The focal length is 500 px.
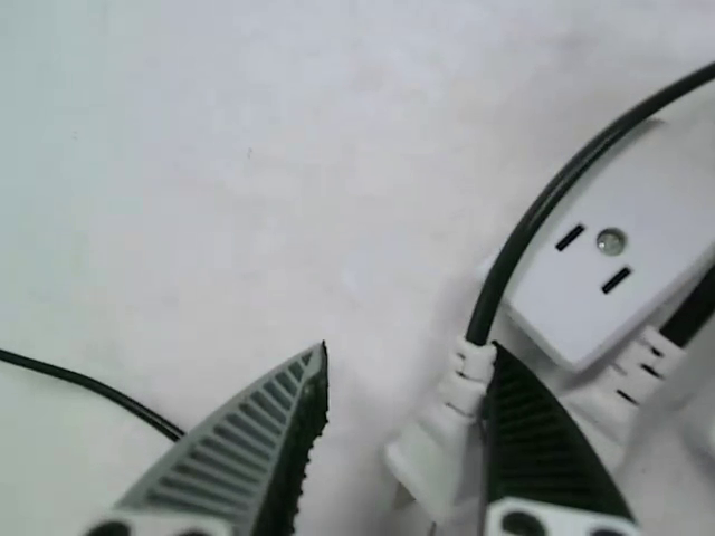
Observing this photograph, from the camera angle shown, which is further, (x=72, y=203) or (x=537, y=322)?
(x=72, y=203)

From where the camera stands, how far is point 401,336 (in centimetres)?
13.7

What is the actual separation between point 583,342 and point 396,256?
0.051 meters

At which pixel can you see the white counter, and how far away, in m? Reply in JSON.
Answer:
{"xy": [202, 156], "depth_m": 0.162}

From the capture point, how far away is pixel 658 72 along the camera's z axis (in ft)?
0.392

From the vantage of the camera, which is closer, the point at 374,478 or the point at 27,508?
the point at 374,478

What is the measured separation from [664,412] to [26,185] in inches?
8.51

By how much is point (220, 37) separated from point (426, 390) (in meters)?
0.126

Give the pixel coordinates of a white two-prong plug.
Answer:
[436,452]

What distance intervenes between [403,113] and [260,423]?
0.287 feet

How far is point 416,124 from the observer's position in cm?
13.6

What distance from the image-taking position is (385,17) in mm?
140

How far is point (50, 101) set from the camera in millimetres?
185

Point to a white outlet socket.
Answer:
(609, 262)

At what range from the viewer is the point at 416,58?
0.136 metres

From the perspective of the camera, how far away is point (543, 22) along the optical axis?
12.8cm

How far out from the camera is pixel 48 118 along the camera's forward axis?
0.185m

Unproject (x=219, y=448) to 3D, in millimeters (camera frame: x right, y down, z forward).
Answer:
(-26, 33, 94)

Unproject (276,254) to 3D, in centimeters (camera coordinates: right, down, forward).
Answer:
(-2.4, -0.5, 14.9)

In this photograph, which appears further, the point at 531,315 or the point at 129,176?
the point at 129,176
